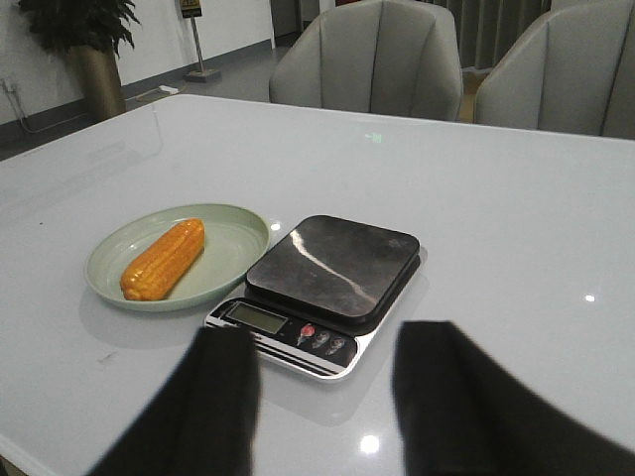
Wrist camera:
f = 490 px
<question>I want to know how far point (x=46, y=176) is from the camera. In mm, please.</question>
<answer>823 mm</answer>
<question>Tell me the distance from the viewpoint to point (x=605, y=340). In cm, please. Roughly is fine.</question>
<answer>42 cm</answer>
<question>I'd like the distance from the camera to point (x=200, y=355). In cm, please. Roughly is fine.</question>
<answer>11 cm</answer>
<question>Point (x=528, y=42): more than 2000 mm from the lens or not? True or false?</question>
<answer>false</answer>
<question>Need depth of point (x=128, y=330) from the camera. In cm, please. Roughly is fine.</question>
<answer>47 cm</answer>
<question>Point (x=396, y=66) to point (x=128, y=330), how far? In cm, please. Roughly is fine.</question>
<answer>95 cm</answer>
